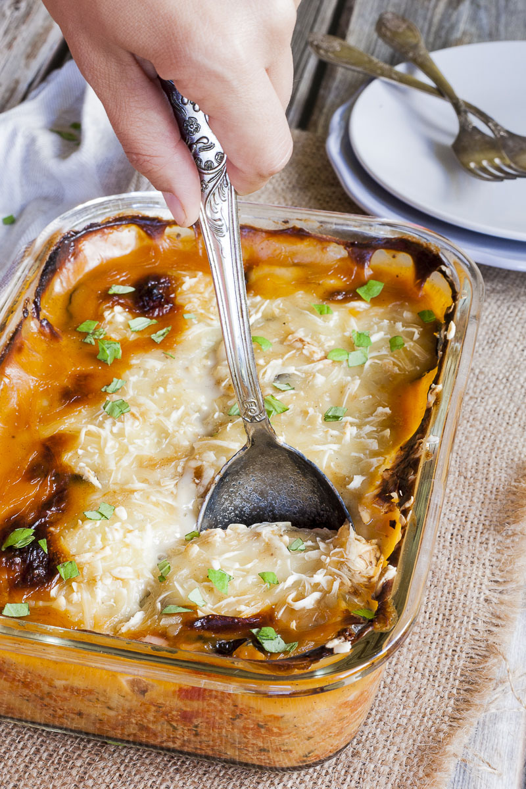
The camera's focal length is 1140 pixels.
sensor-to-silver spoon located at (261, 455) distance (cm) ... 43.6
